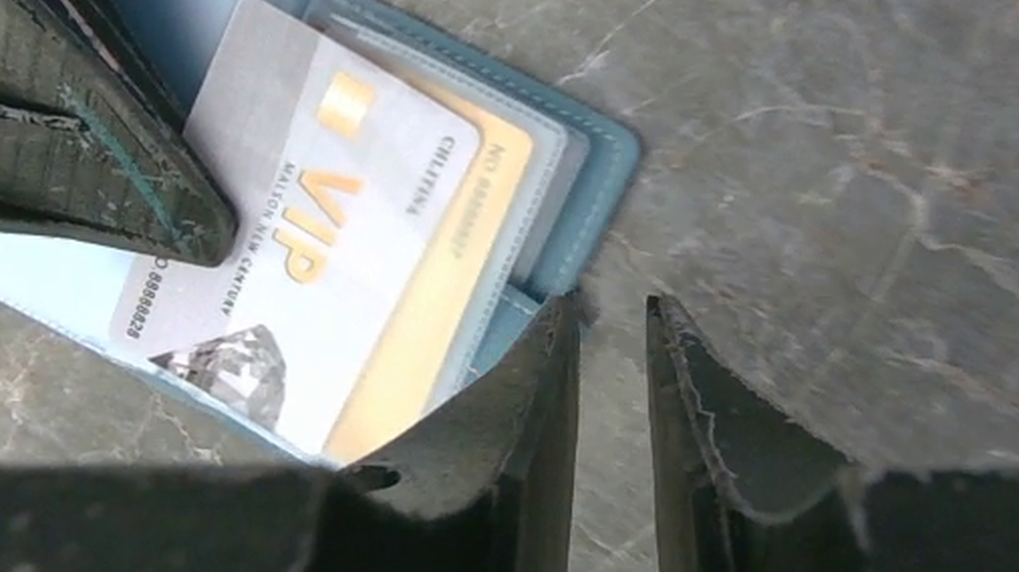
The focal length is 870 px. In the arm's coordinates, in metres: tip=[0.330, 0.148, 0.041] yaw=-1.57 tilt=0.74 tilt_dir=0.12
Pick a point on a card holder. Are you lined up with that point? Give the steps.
Card holder: at (601, 156)
Where the gripper would land if lowered vertically: (631, 268)
Error right in the image ≈ -0.006 m
Error up in the image ≈ 0.024 m
Image right, in the arm's axes = (cos(yaw), sin(yaw)) = (cos(-1.57), sin(-1.57)) = (0.001, -1.000)
Image up, in the arm's axes = (-sin(yaw), cos(yaw)) = (1.000, 0.001)
Move = error right × image right + error up × image up = -0.006 × (0.001, -1.000) + 0.024 × (1.000, 0.001) = (0.024, 0.006) m
New position = tip + move = (0.330, 0.148) + (0.024, 0.006) = (0.354, 0.154) m
Distance to move = √(0.024² + 0.006²) = 0.025 m
Lined up (within 0.02 m)? 0.025 ≥ 0.02, so no
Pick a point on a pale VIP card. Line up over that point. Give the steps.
Pale VIP card: at (305, 242)
Where the gripper would land if lowered vertically: (631, 268)
Error right in the image ≈ -0.066 m
Error up in the image ≈ 0.007 m
Image right, in the arm's axes = (cos(yaw), sin(yaw)) = (cos(-1.57), sin(-1.57)) = (0.001, -1.000)
Image up, in the arm's axes = (-sin(yaw), cos(yaw)) = (1.000, 0.001)
Move = error right × image right + error up × image up = -0.066 × (0.001, -1.000) + 0.007 × (1.000, 0.001) = (0.007, 0.066) m
New position = tip + move = (0.330, 0.148) + (0.007, 0.066) = (0.337, 0.214) m
Distance to move = √(0.007² + 0.066²) = 0.066 m
Lined up already (within 0.02 m)? 0.066 ≥ 0.02, so no
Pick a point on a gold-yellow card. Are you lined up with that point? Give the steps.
Gold-yellow card: at (466, 262)
Where the gripper would land if lowered vertically: (631, 268)
Error right in the image ≈ -0.031 m
Error up in the image ≈ 0.004 m
Image right, in the arm's axes = (cos(yaw), sin(yaw)) = (cos(-1.57), sin(-1.57)) = (0.001, -1.000)
Image up, in the arm's axes = (-sin(yaw), cos(yaw)) = (1.000, 0.001)
Move = error right × image right + error up × image up = -0.031 × (0.001, -1.000) + 0.004 × (1.000, 0.001) = (0.004, 0.031) m
New position = tip + move = (0.330, 0.148) + (0.004, 0.031) = (0.334, 0.179) m
Distance to move = √(0.004² + 0.031²) = 0.031 m
Lined up (within 0.02 m)? 0.031 ≥ 0.02, so no
